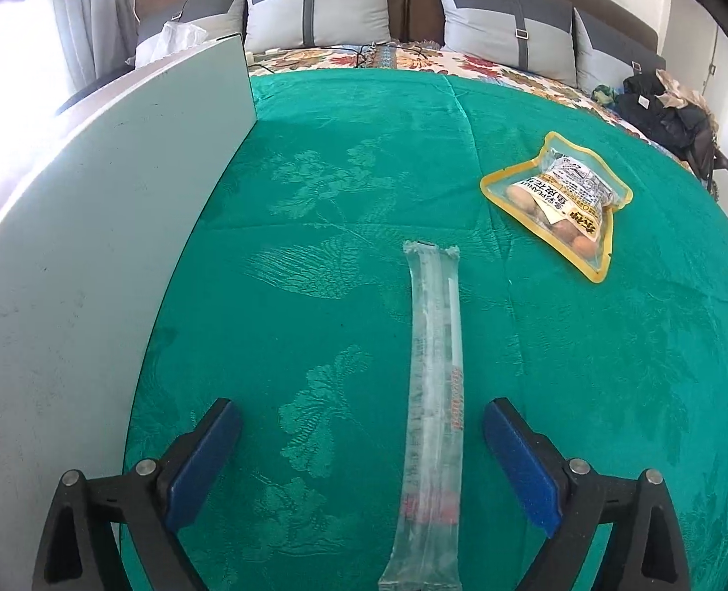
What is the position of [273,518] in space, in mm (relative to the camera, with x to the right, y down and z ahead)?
(-33, 81, 87)

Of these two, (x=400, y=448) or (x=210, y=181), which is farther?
(x=210, y=181)

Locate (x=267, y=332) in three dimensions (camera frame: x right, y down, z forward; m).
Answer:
(-0.043, 0.016, 0.132)

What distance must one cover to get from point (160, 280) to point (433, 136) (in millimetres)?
235

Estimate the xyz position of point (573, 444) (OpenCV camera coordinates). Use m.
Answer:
(0.092, 0.063, 0.099)

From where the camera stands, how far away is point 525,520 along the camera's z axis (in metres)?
0.083

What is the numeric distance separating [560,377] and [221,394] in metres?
0.152

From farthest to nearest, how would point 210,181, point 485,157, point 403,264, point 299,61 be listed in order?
1. point 299,61
2. point 485,157
3. point 210,181
4. point 403,264

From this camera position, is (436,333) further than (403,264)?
No

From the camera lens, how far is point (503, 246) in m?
0.162

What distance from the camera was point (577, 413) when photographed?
0.351 ft

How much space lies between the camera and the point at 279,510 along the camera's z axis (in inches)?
3.52

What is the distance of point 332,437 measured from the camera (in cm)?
10.7

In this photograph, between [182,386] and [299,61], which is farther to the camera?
[299,61]

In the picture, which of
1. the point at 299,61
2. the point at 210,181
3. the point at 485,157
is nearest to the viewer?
the point at 210,181

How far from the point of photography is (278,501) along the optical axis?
0.300 ft

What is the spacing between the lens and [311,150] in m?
0.219

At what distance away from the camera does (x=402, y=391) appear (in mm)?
117

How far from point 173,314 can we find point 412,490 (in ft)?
0.451

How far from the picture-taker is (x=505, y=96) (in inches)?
13.11

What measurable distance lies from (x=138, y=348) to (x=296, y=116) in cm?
25.3

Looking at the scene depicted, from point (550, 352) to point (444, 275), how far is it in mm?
64

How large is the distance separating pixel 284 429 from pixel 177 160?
16.8cm
